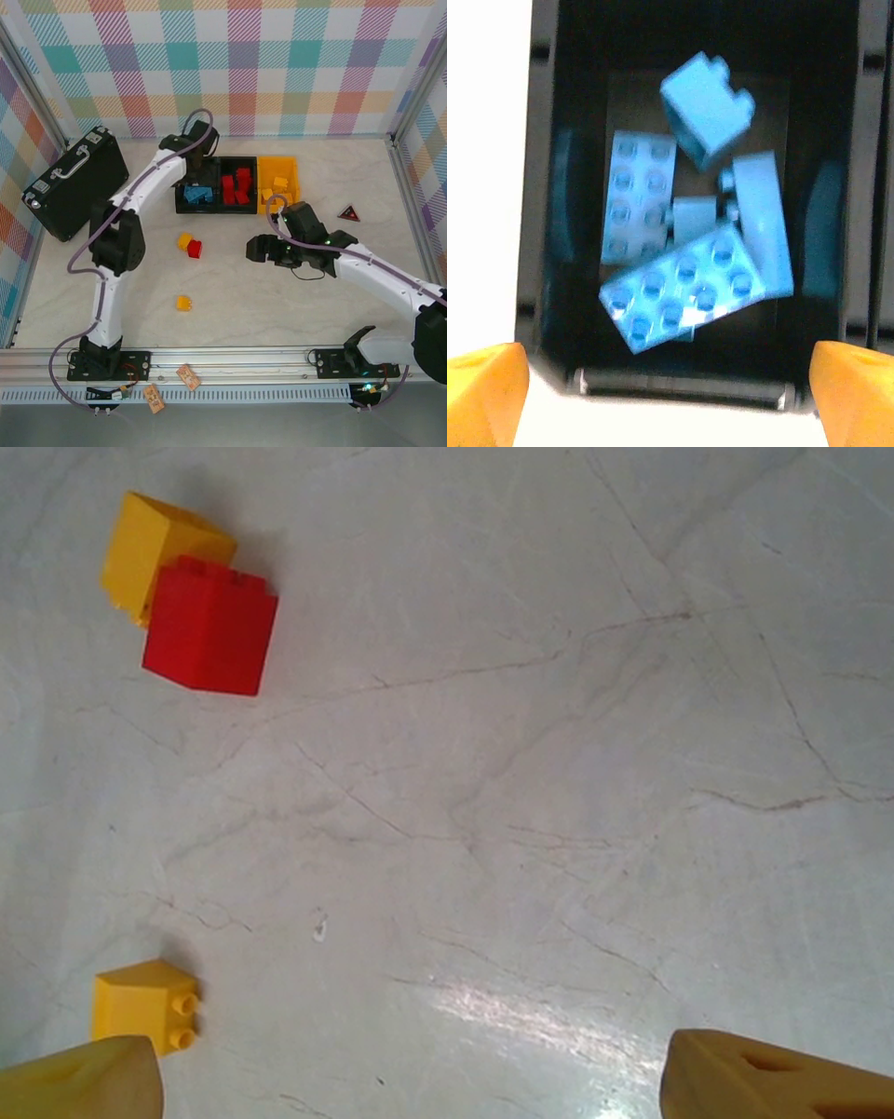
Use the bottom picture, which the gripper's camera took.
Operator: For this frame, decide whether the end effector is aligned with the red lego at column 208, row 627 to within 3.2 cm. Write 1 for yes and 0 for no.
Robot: 0
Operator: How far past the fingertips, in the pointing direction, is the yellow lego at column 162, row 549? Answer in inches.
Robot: 7.8
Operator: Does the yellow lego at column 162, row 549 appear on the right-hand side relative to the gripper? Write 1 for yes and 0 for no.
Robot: 0
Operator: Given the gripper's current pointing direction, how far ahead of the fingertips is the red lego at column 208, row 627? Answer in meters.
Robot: 0.174
